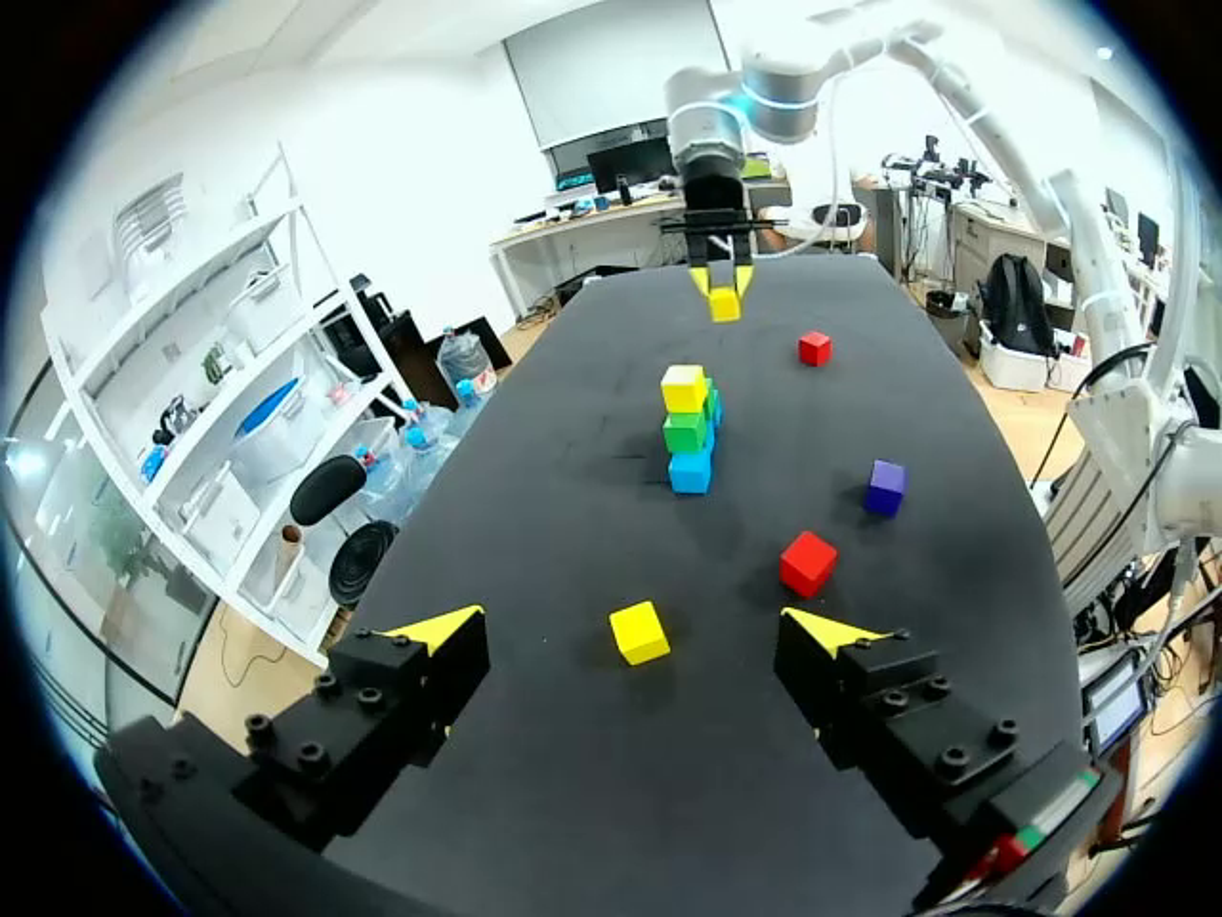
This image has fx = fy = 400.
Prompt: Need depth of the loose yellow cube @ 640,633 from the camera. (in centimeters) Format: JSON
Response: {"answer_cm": 24.9}

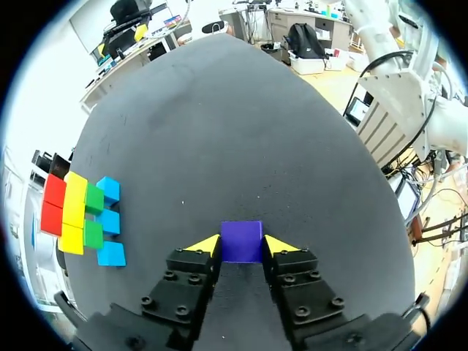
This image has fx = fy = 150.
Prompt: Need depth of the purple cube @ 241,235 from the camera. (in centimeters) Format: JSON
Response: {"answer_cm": 9.7}

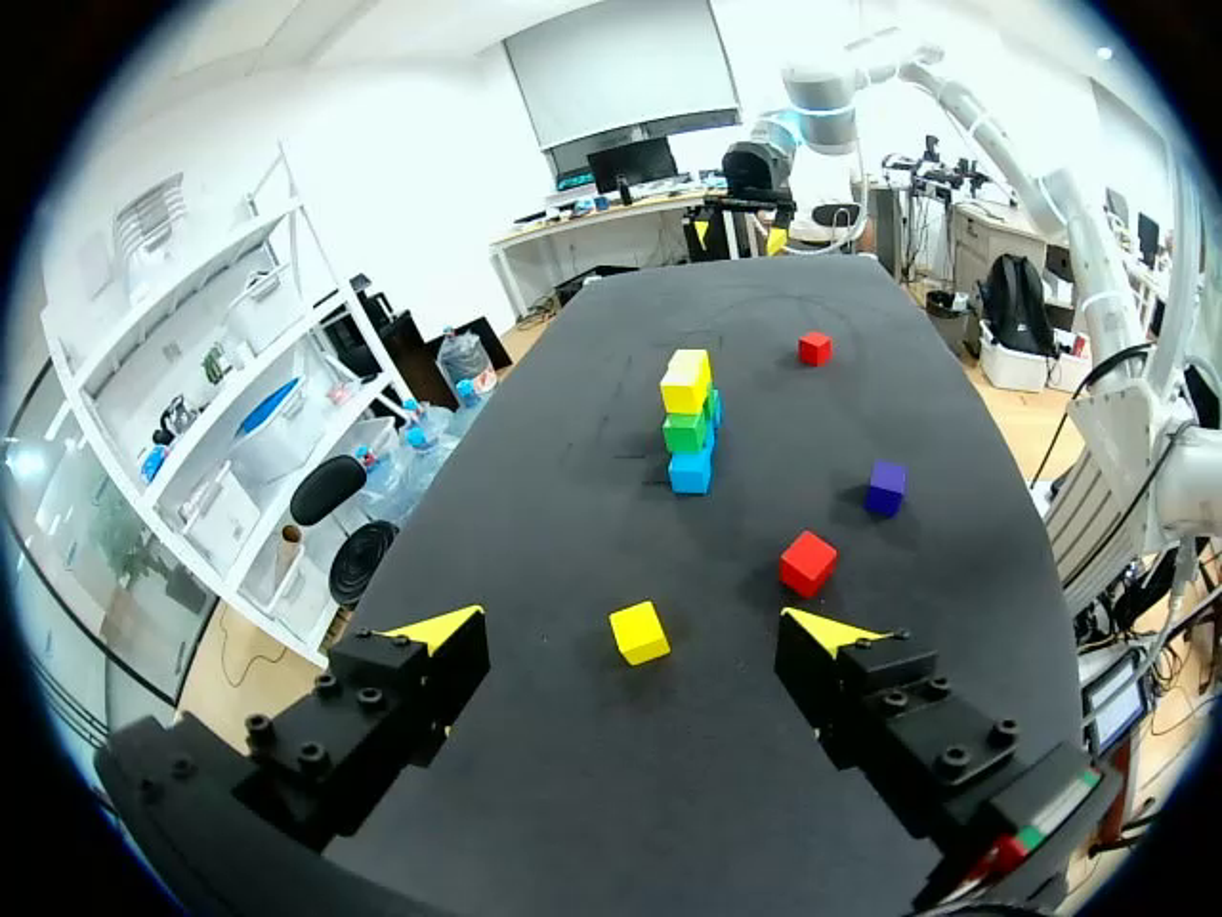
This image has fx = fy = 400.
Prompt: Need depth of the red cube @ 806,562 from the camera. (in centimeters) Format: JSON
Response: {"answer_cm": 25.0}

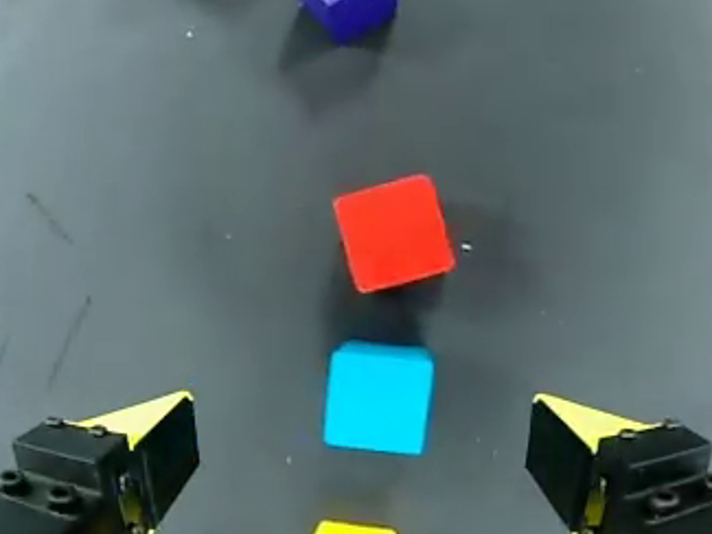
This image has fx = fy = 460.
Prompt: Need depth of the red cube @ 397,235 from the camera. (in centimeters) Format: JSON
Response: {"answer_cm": 13.5}

